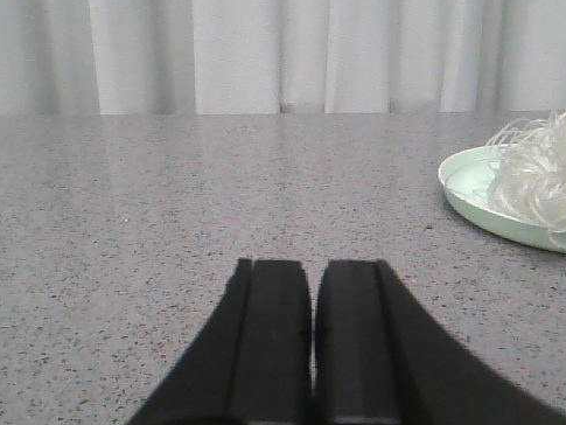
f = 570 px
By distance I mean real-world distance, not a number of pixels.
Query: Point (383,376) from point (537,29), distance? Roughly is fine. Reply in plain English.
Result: Close to 28 inches.
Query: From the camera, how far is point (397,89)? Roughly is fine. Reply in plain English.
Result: Looks like 28 inches.
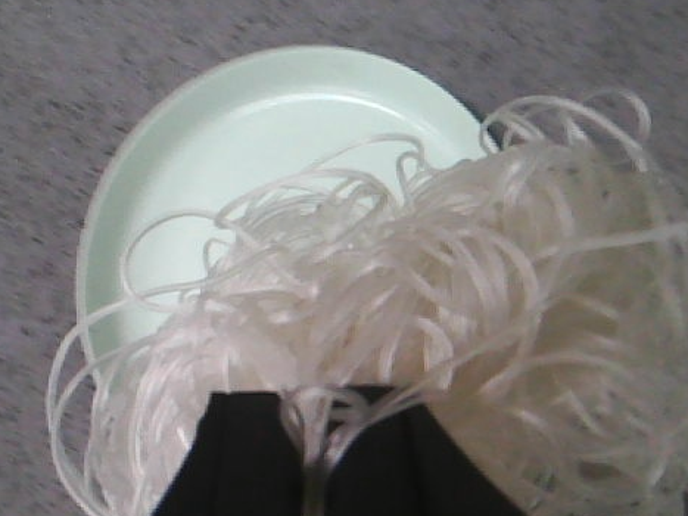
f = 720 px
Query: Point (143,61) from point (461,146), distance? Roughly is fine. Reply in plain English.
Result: Close to 6 inches.
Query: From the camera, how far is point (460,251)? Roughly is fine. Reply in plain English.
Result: Looks like 6 inches.
